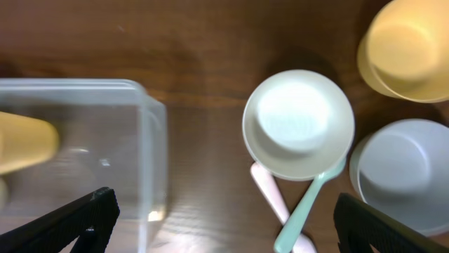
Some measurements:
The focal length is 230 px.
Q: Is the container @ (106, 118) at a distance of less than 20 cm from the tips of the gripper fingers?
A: no
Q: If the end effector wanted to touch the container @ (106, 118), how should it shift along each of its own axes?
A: left 16.0 cm; down 4.9 cm; forward 21.4 cm
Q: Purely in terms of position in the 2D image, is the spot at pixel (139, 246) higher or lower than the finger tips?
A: lower
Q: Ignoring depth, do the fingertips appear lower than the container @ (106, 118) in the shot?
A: yes
